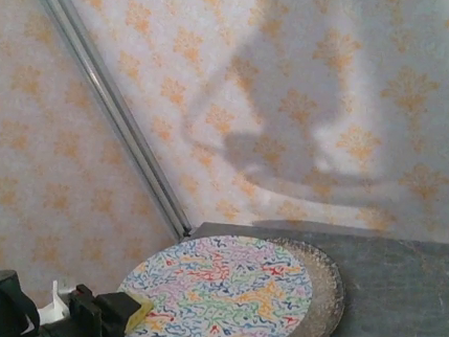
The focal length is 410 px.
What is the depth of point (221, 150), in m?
0.70
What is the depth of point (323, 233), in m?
0.67
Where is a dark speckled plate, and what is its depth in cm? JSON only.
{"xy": [320, 319], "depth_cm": 51.7}
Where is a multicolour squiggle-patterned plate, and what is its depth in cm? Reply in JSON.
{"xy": [230, 295], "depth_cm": 49.7}
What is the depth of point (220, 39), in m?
0.56
